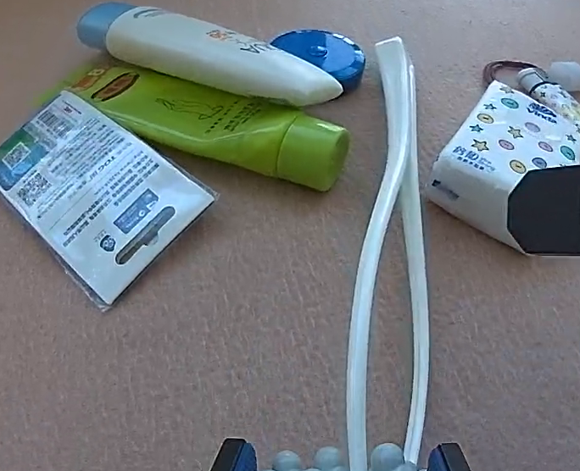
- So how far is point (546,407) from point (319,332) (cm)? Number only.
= 8.5
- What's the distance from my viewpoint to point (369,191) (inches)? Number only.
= 8.4
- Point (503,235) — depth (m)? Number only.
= 0.195
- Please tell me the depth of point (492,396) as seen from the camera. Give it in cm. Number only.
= 16.1
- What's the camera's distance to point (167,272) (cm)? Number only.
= 18.5
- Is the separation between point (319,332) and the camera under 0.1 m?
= No
